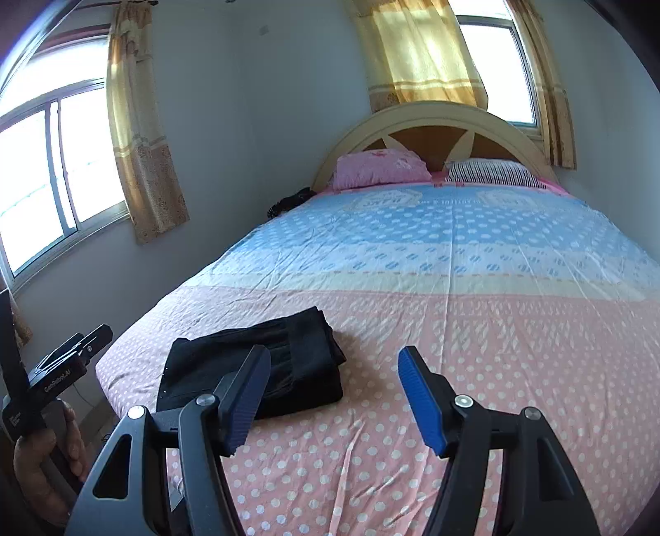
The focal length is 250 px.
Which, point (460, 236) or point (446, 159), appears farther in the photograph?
point (446, 159)

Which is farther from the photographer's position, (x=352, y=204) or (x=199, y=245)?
(x=199, y=245)

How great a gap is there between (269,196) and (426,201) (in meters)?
1.67

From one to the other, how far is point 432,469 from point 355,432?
95 millimetres

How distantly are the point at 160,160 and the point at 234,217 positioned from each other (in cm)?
78.5

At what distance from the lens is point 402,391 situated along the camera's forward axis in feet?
0.91

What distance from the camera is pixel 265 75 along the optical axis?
5.254 ft

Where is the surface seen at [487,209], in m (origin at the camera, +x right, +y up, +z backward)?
(0.563, 0.270, -0.768)

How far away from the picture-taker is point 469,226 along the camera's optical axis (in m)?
0.67

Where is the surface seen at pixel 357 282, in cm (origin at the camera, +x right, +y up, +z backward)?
(5.1, 0.3, -51.4)

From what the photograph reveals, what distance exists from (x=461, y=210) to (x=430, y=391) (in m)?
0.91

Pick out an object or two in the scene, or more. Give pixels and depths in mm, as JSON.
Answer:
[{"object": "striped pillow", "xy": [491, 171], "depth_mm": 1166}, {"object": "headboard", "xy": [437, 119], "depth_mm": 1368}, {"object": "pink pillow", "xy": [380, 169], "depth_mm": 1340}]

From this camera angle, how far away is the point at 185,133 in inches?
51.93

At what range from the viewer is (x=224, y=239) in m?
1.76

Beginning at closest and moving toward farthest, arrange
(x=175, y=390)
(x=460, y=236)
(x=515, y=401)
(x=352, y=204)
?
(x=515, y=401), (x=175, y=390), (x=460, y=236), (x=352, y=204)

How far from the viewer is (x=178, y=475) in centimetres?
20.4

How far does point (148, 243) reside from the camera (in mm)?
1203

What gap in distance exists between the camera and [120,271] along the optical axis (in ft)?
3.41
